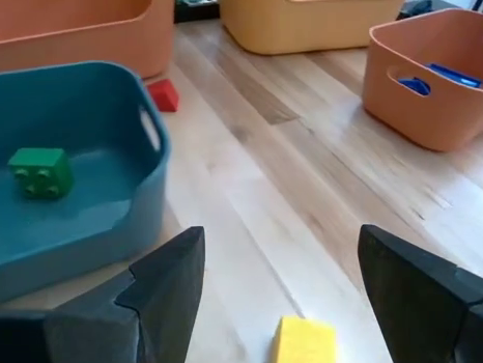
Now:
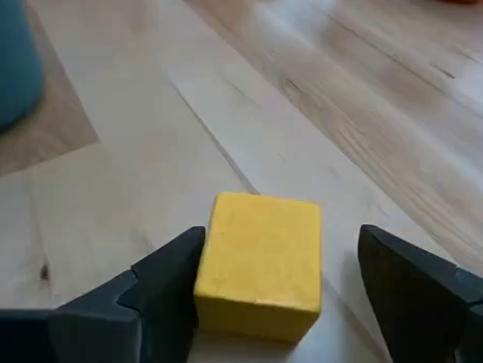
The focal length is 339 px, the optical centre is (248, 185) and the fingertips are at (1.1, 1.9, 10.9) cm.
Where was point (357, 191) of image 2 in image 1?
[356, 309]
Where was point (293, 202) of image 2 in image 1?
[321, 324]
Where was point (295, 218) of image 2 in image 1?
[322, 335]
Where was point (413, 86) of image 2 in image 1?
[396, 226]
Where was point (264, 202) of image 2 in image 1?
[307, 324]
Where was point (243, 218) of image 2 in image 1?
[296, 333]
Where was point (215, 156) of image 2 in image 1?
[269, 277]
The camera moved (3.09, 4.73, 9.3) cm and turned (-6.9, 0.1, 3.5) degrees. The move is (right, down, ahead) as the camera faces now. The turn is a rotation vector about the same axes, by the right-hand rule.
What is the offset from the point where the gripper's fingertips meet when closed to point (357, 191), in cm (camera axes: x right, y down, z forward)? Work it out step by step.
Same point in image 1: (356, 309)
Lens distortion: small
Without the rotation = (356, 309) rotated by (6.9, -0.1, -3.5) degrees = (358, 258)
Parallax in y = 258 − 191 = 67 px
Pixels from centre = 258 − 185 = 73 px
Depth = (focal length × move down − pixels from centre × move ahead) ÷ parallax = (339 × 4.73 − 73 × 9.3) ÷ 67 = (1603.47 − 678.9) ÷ 67 = 924.57 ÷ 67 = 13.8 cm
Right of the camera = (x − centre x) × depth ÷ focal length = (357 − 248) × 13.8 ÷ 339 = 4.4 cm
Down from the camera = (y − centre y) × depth ÷ focal length = (191 − 185) × 13.8 ÷ 339 = 0.2 cm
From the fingertips = (right, down, depth) − fingertips = (4.4, 0.2, 13.8) − (1.1, 1.9, 10.9) = (3.3, -1.7, 2.9) cm
Between the fingers? no
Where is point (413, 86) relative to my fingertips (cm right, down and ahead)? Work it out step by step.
Same point in image 1: (396, 226)
Lens distortion: small
Without the rotation = (396, 226) rotated by (6.9, -0.1, -3.5) degrees = (395, 176)
Parallax in y = 176 − 86 = 90 px
Pixels from centre = 176 − 185 = -9 px
Depth = (focal length × move down − pixels from centre × move ahead) ÷ parallax = (339 × 4.73 − (-9) × 9.3) ÷ 90 = (1603.47 − (-83.7)) ÷ 90 = 1687.17 ÷ 90 = 18.7 cm
Right of the camera = (x − centre x) × depth ÷ focal length = (413 − 248) × 18.7 ÷ 339 = 9.1 cm
Down from the camera = (y − centre y) × depth ÷ focal length = (86 − 185) × 18.7 ÷ 339 = -5.5 cm
From the fingertips = (right, down, depth) − fingertips = (9.1, -5.5, 18.7) − (1.1, 1.9, 10.9) = (8.0, -7.4, 7.8) cm
Between the fingers? no
